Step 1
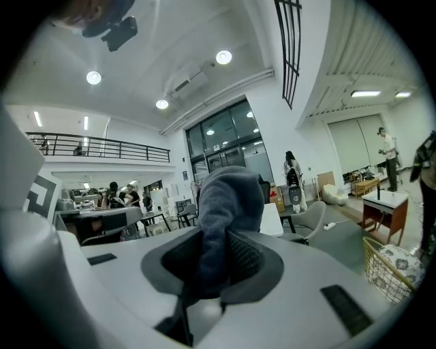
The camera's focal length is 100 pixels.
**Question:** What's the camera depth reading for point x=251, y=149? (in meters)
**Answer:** 3.80m

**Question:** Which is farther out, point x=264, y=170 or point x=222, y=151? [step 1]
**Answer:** point x=222, y=151

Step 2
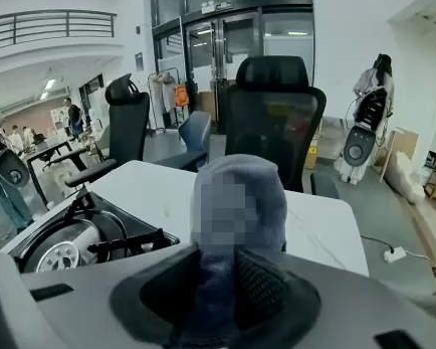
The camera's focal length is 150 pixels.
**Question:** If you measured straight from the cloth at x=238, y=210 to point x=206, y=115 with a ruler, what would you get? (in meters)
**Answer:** 1.12m

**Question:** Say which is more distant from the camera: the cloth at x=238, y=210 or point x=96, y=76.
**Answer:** point x=96, y=76

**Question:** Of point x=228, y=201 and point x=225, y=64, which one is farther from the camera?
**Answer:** point x=225, y=64

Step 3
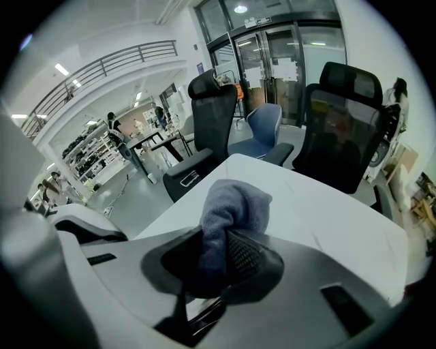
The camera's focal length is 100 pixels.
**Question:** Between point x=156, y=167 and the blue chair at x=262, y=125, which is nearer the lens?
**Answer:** the blue chair at x=262, y=125

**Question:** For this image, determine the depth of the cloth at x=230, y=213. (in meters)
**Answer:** 0.10m

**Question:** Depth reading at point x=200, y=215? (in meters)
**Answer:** 0.24m

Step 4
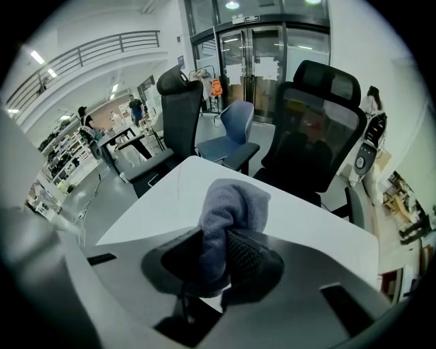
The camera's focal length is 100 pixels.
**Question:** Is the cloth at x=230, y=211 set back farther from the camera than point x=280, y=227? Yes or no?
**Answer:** no

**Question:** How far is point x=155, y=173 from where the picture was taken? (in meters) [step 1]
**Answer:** 5.00m

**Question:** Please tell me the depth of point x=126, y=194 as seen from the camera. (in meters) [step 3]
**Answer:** 1.70m

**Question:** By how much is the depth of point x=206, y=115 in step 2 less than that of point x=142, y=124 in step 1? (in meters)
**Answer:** 3.00m

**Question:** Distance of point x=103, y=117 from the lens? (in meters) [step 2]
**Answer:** 3.84m

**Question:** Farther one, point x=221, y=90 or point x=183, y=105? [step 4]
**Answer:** point x=221, y=90

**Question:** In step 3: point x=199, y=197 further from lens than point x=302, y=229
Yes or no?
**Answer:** yes

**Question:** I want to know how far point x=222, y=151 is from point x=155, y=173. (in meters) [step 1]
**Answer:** 3.72m

